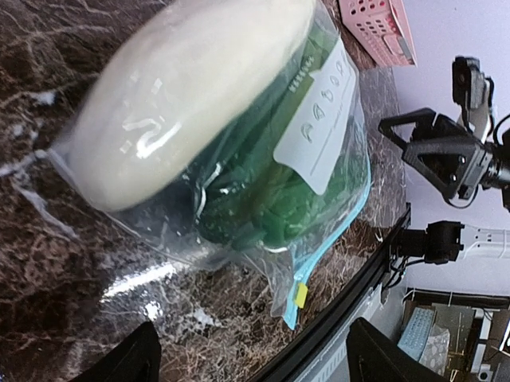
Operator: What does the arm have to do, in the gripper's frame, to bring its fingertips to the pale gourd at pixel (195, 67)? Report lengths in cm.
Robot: left by 1.9 cm, up by 9.1 cm, forward by 2.7 cm
